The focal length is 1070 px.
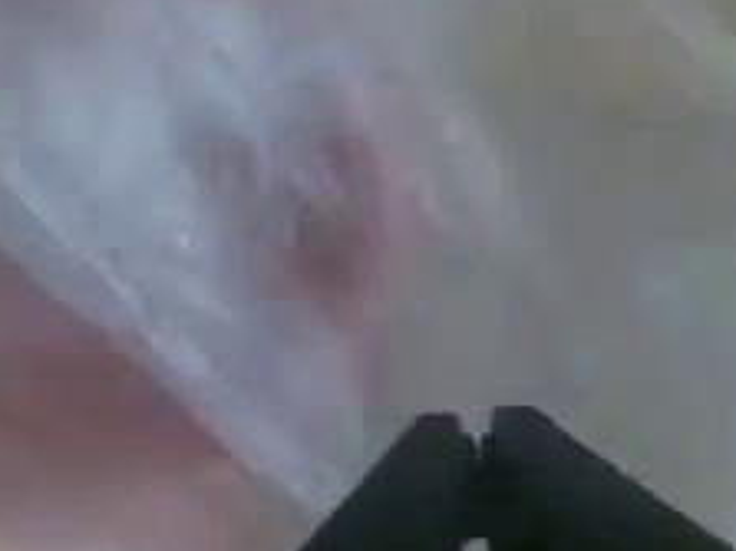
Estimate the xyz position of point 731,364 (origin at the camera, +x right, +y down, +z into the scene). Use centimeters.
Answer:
(7.9, 1.9, 23.2)

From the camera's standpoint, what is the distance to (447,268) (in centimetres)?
23.3

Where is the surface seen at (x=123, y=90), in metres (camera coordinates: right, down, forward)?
(-0.054, -0.041, 0.236)

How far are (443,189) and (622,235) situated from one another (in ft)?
0.133

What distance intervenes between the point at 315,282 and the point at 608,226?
6.6cm

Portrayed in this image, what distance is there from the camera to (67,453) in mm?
226

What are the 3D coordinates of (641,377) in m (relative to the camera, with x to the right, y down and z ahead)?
(0.059, 0.022, 0.231)

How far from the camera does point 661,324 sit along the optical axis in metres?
0.233

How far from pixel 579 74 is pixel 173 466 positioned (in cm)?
12.4

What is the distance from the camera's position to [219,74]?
0.237 m

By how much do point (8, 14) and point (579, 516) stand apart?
0.657 feet

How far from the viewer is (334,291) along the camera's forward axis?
0.760 feet

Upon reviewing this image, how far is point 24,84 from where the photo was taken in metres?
0.235

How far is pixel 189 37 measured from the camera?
0.780 ft

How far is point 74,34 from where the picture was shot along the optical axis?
0.778 ft

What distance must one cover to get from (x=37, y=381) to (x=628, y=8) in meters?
0.155

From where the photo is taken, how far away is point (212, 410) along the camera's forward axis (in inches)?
8.98

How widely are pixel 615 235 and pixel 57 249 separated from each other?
12.2 cm
